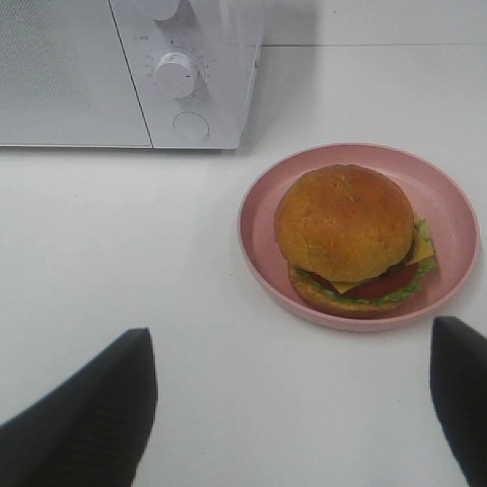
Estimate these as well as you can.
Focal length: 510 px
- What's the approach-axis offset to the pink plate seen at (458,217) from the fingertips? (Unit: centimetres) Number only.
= 32.2
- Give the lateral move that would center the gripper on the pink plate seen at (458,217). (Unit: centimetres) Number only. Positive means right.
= 16.1
